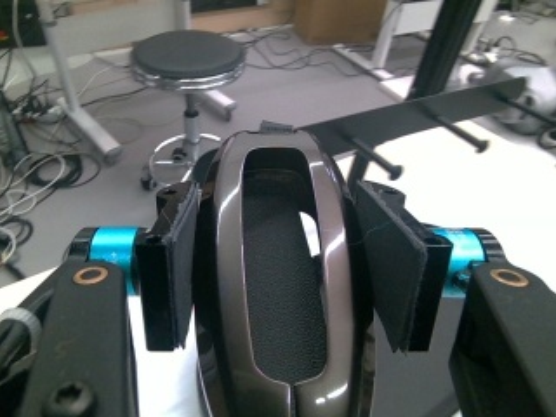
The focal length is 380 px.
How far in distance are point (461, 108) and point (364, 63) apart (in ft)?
7.368

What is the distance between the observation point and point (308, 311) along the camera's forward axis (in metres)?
0.091

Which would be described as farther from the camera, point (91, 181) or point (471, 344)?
point (91, 181)

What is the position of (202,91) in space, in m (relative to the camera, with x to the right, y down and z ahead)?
(-0.195, -0.302, 0.951)

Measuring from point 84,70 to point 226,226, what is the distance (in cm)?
229.9

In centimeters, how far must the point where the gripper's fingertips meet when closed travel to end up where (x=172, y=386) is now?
22.6

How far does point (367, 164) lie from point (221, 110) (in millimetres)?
1570

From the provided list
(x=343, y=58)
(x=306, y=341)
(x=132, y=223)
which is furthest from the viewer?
(x=343, y=58)

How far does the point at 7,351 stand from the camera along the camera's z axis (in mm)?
58

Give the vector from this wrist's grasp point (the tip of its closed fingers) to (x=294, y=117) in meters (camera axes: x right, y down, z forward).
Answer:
(0.075, -0.443, 1.704)

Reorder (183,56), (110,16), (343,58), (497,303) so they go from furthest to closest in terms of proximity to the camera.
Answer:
(343,58), (110,16), (183,56), (497,303)

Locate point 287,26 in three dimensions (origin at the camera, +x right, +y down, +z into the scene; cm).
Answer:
(6.4, -132.6, 275.3)

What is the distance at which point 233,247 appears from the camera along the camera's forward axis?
0.092 metres

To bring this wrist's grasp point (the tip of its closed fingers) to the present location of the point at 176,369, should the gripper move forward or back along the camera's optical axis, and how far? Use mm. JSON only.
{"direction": "forward", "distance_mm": 176}

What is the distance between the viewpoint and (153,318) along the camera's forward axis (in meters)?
0.079

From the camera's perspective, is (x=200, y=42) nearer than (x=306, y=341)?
No

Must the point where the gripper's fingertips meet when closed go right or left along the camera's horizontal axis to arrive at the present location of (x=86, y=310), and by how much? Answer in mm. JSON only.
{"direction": "left", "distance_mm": 31}

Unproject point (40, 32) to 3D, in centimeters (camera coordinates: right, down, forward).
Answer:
(-141.1, -105.3, 209.4)

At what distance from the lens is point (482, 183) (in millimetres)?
534

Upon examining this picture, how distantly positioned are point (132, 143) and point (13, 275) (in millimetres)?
717

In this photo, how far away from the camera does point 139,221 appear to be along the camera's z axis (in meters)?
1.222

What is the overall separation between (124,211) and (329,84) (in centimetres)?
138.0

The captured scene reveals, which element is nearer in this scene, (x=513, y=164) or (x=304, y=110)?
(x=513, y=164)

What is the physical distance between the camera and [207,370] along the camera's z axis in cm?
8.6

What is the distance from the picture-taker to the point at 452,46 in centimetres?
123.6

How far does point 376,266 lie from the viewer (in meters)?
0.095
